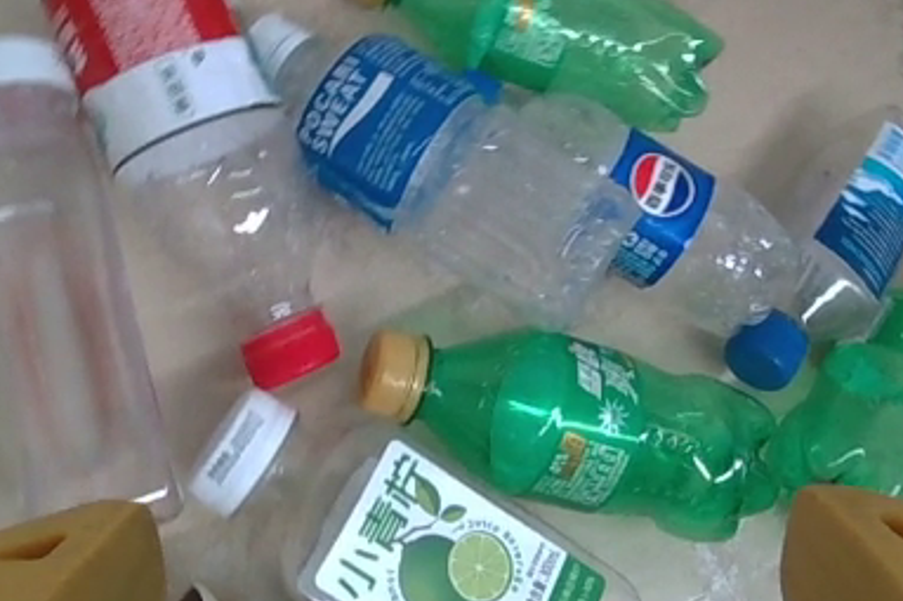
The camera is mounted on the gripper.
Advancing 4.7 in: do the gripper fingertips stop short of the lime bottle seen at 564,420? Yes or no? Yes
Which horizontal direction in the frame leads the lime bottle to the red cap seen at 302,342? Left
